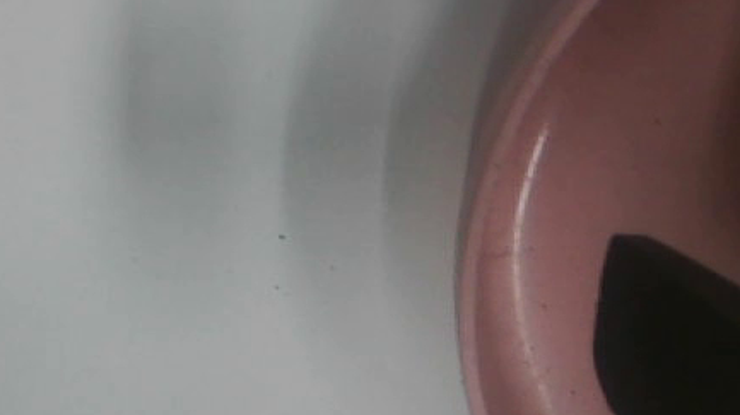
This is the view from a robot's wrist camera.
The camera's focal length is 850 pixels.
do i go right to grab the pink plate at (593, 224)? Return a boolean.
True

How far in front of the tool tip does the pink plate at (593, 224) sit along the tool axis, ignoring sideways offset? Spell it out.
Six centimetres.

